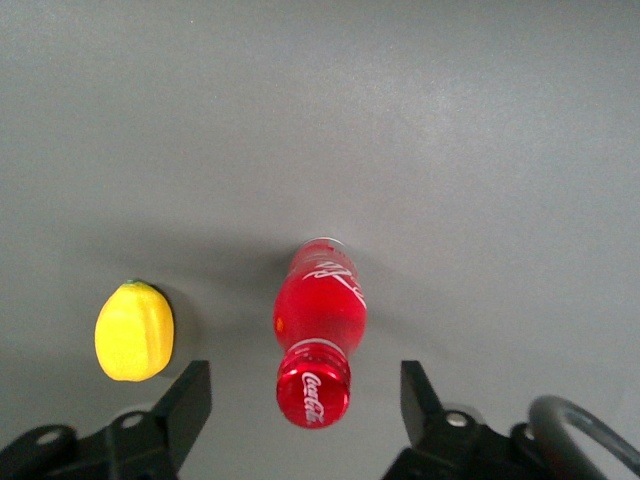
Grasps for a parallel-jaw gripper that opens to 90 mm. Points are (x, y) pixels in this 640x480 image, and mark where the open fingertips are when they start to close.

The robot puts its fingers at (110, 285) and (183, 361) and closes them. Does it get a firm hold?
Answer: Yes

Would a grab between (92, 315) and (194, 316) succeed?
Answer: Yes

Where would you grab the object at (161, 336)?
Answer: [[97, 312], [191, 341]]

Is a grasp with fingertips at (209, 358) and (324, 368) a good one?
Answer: No

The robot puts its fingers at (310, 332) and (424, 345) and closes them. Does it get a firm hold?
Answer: No

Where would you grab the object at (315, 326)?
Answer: [[257, 338], [374, 345]]

